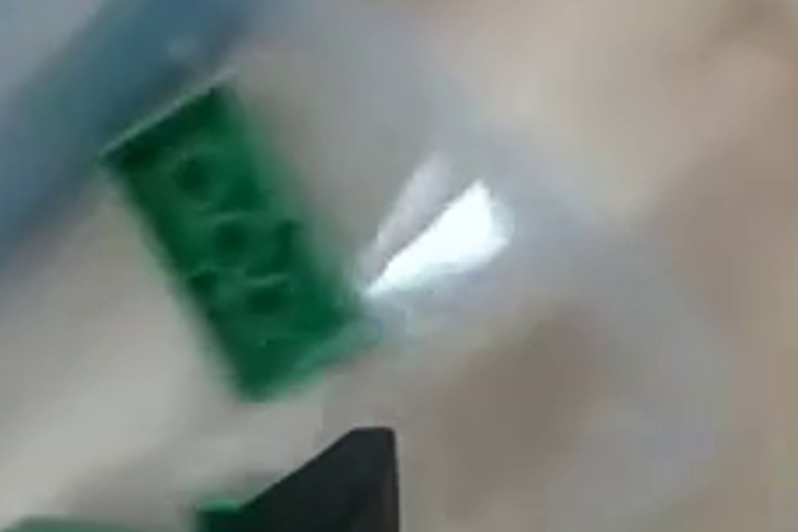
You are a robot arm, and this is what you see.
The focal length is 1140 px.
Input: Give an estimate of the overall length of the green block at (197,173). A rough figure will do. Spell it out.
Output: Six centimetres.
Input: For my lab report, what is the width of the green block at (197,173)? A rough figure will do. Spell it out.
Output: Three centimetres.
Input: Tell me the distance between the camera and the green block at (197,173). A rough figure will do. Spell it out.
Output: Twenty-four centimetres.
